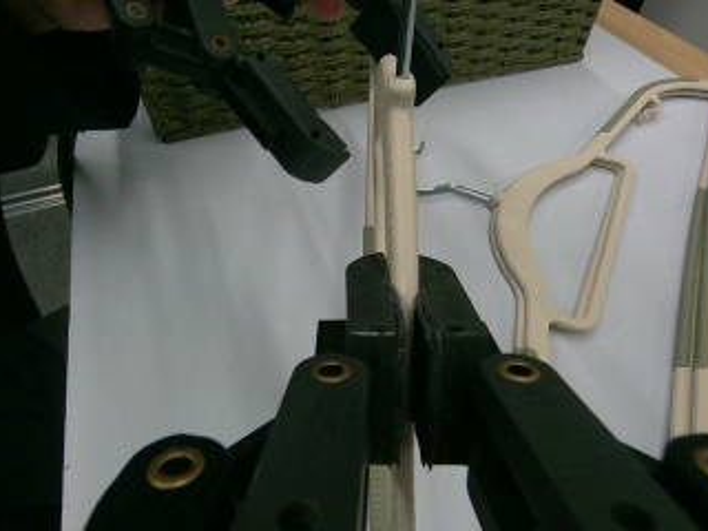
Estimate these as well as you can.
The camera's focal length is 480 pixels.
<question>is the spot at x=357, y=85 behind the spot at x=164, y=377 depth-wise</question>
<answer>yes</answer>
<question>The spot at x=122, y=463 is it farther from camera than the spot at x=171, y=275?</question>
<answer>no</answer>
<question>Depth of the spot at x=631, y=158 from the viewer?</question>
<answer>34.3 cm, roughly.</answer>
<question>What's the distance from my viewpoint to the spot at x=335, y=147?</question>
<answer>Approximately 14.4 cm.</answer>
